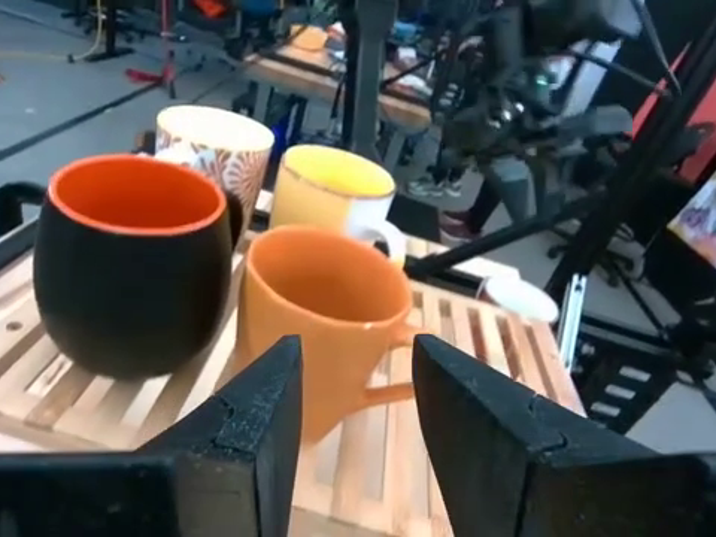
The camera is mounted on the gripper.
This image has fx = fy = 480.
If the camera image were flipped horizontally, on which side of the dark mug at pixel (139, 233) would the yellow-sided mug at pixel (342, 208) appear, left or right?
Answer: left
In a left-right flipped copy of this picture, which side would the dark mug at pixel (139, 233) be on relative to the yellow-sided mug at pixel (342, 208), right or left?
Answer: right
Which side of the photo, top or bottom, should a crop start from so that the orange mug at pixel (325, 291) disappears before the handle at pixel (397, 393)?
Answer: top
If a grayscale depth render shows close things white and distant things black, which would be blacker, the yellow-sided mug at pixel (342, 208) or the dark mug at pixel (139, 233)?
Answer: the yellow-sided mug
